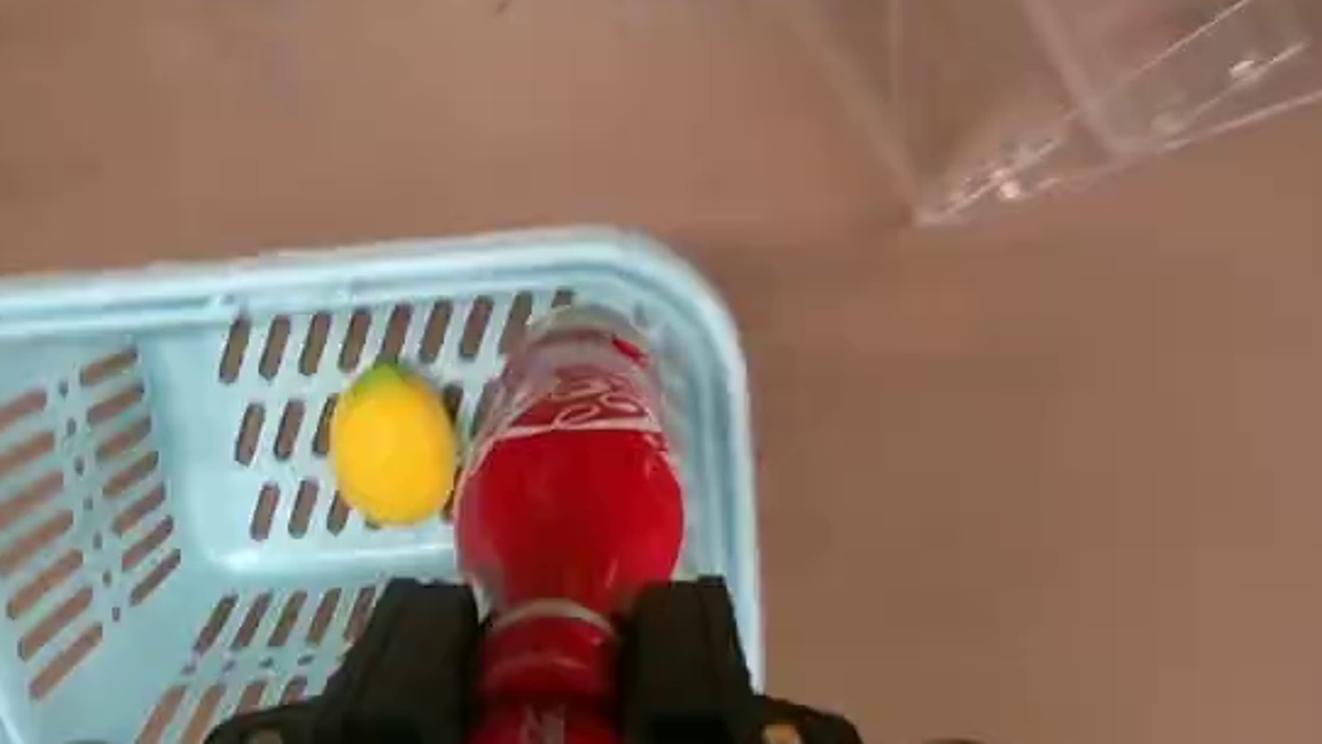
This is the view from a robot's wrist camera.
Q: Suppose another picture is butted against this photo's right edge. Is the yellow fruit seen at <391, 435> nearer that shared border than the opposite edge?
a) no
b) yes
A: a
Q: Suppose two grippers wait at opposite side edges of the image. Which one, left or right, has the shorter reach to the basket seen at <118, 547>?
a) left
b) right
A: a
